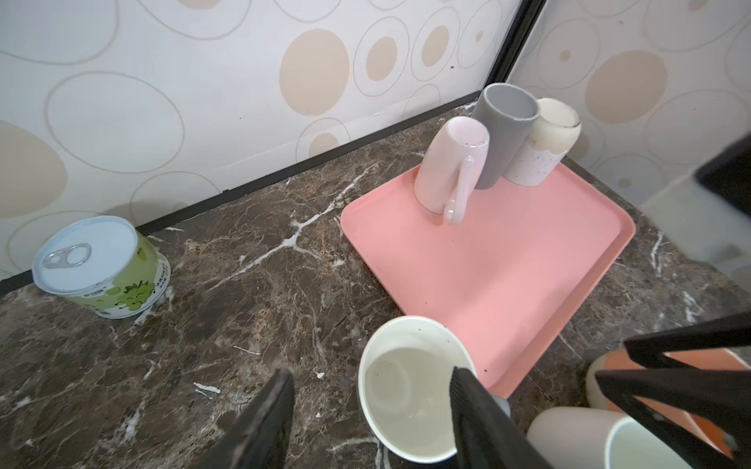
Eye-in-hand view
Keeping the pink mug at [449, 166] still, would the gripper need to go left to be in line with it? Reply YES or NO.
NO
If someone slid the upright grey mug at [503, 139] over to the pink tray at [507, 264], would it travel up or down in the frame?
down
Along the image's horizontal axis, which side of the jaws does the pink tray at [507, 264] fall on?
right
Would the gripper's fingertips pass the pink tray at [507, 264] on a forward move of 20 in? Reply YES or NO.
YES
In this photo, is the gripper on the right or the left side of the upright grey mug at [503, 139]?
left
